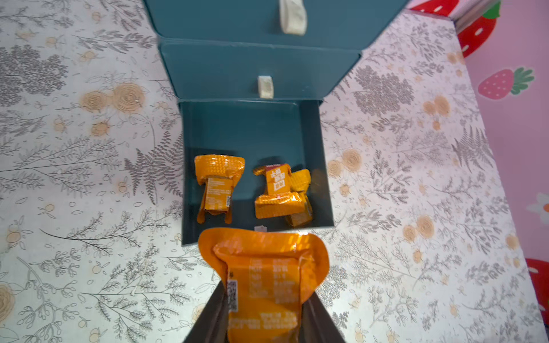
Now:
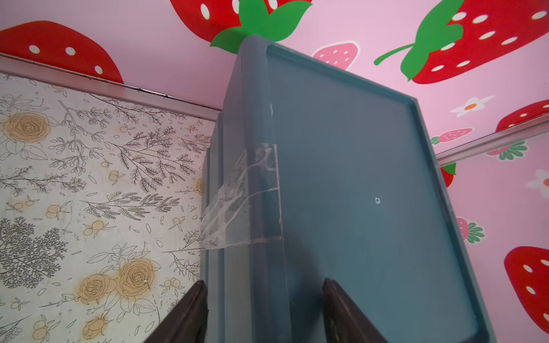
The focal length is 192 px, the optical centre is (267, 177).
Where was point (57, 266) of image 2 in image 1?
[63, 83]
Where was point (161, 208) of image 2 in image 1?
[142, 44]
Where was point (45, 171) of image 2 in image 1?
[38, 12]
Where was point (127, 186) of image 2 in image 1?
[109, 25]
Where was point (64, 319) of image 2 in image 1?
[75, 120]
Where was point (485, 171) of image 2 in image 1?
out of view
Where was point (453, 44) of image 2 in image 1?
out of view
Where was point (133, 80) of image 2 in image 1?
out of view
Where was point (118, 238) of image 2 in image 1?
[108, 65]
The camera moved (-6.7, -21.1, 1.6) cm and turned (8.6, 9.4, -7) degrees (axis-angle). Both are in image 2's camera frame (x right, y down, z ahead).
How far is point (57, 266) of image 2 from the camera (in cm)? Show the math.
Match in image 1: (63, 83)
Lens distortion: small, but non-square pixels can throw off triangulation
Depth by eye ≈ 21.2 cm
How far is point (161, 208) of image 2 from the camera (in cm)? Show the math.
Match in image 1: (142, 44)
Lens distortion: small, but non-square pixels can throw off triangulation
Depth by eye ≈ 26.7 cm
